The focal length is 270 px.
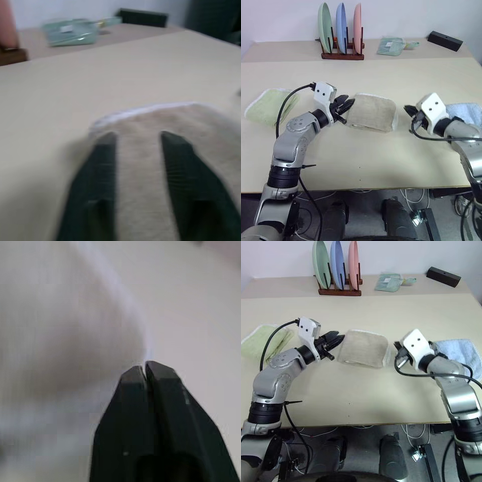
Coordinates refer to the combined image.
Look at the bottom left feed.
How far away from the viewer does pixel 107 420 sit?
0.068m

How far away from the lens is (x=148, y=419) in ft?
0.213

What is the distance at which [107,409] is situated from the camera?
0.240 feet

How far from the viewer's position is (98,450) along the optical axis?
62 mm

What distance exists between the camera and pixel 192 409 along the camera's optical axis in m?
0.068

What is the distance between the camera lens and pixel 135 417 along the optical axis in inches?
2.58

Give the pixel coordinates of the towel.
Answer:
[27, 333]

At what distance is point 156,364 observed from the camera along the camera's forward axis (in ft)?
0.304

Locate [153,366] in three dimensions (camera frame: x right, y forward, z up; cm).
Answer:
(1.1, 9.0, -0.2)

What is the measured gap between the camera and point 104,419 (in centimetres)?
6.9

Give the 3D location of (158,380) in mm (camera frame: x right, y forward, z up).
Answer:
(11, 77, -5)
